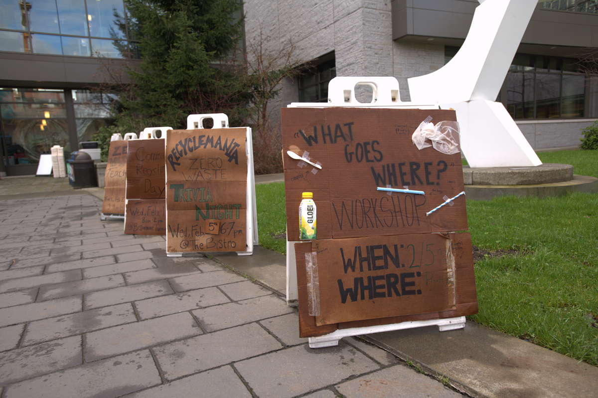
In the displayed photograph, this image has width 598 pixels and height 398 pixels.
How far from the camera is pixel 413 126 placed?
8.34 feet

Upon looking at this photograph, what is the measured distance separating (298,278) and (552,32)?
1868 centimetres

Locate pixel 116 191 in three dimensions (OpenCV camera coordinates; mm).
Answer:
(-3147, -137, 6789)

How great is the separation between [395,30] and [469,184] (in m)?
8.82

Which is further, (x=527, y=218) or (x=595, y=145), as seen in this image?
(x=595, y=145)

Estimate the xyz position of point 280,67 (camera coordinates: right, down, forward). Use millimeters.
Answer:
(-748, -5411, 16203)

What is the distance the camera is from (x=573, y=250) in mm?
3520

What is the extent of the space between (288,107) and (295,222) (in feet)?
2.27

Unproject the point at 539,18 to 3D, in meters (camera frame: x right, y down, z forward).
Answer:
(9.62, -7.20, 15.73)

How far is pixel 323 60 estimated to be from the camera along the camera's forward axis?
15.9 meters

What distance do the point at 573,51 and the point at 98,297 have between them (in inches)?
850

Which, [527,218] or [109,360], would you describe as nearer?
[109,360]

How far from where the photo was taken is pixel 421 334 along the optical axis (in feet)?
7.98

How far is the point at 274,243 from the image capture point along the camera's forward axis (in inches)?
181

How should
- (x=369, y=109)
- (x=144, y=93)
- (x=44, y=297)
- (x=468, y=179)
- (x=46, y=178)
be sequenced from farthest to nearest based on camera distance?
(x=46, y=178) > (x=144, y=93) > (x=468, y=179) > (x=44, y=297) > (x=369, y=109)

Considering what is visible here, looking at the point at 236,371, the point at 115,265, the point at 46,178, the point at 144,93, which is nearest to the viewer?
the point at 236,371

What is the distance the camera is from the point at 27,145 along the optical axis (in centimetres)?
1841

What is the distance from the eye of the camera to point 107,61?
16.7m

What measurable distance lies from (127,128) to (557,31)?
17.2 metres

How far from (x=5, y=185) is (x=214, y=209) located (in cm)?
1446

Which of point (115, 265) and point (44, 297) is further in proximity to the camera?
point (115, 265)

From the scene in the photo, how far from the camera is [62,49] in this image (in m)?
17.1

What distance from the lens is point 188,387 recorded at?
200 cm
